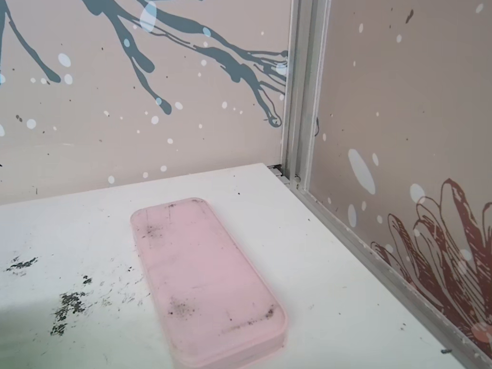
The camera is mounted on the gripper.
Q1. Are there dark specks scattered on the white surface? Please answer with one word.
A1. Yes

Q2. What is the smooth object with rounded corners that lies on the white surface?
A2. It is a pink, rounded rectangular block with dark smudges on it.

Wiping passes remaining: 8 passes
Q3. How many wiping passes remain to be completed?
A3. 8 passes

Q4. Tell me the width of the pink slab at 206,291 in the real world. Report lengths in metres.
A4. Approx. 0.088 meters

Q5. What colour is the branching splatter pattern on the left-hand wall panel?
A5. The branching splatter pattern is blue-grey.

